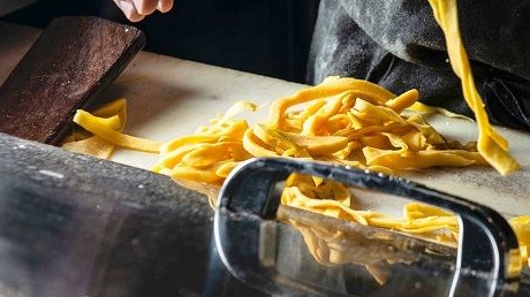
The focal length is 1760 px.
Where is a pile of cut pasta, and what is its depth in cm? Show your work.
Position in the image: (302, 136)
Opposite edges: (74, 132), (485, 160)
Size in the image = sqrt((485 - 74)^2 + (160 - 132)^2) = 412 px
Actual size ≈ 21.7 cm
Depth = focal length * actual size / size in the image = 1760 * 21.7 / 412 = 92.7 cm
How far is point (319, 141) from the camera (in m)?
0.919
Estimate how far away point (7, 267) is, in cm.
67.8
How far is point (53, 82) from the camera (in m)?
0.964
